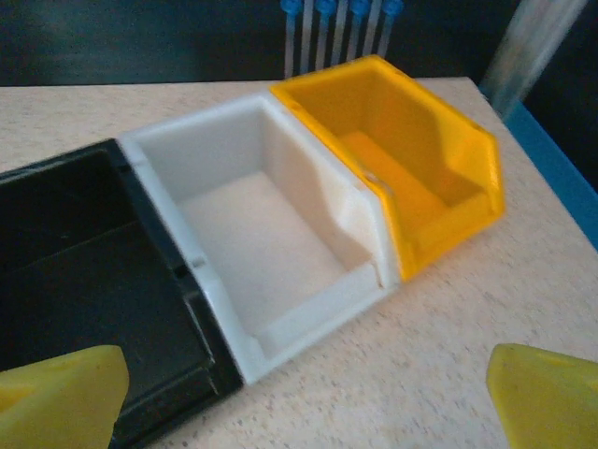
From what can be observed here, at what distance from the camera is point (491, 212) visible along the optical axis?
29.2 centimetres

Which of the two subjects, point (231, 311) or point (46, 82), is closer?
point (231, 311)

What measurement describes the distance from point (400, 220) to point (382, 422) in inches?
5.02

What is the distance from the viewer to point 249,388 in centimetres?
23.3

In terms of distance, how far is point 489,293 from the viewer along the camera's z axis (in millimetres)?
287

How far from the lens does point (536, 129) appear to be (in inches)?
17.19

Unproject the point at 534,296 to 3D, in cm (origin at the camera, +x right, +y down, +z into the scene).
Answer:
(18.6, 5.4, 28.8)

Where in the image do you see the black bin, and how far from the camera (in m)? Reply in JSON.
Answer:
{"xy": [76, 282], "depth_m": 0.266}

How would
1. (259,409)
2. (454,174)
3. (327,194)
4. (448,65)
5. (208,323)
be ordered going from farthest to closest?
(448,65) → (454,174) → (327,194) → (259,409) → (208,323)

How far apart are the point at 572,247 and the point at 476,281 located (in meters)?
0.107

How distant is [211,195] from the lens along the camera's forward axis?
329 millimetres

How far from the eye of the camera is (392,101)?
0.335 metres

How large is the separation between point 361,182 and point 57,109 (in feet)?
1.139

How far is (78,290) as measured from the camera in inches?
10.35

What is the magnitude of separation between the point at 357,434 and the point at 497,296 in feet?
0.508

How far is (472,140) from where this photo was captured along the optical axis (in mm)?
285

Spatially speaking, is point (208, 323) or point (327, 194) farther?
point (327, 194)

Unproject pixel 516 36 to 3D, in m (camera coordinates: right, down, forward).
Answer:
(0.256, -0.227, 0.430)
